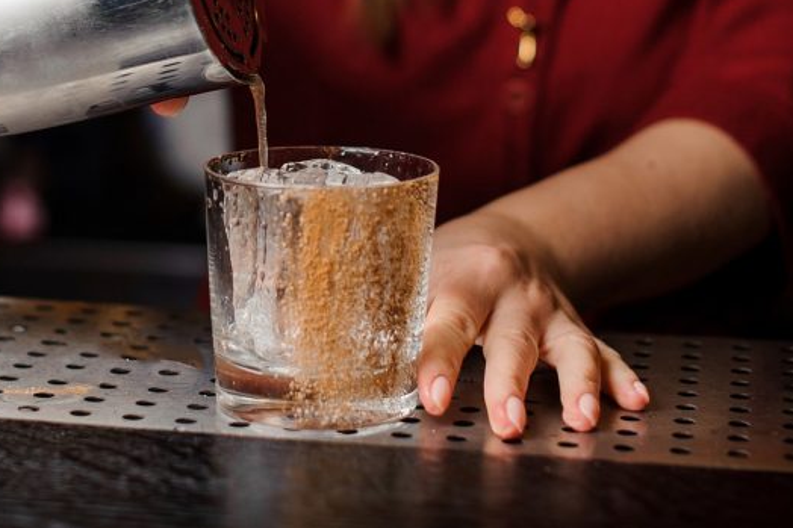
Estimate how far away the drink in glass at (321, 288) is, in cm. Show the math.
Opposite edges: (321, 146), (321, 429)
True size ≈ 15.8 cm
Size in the image = 429 - 146 = 283 px
Focal length ≈ 1760 px
Depth = focal length * true size / size in the image = 1760 * 15.8 / 283 = 98.3 cm
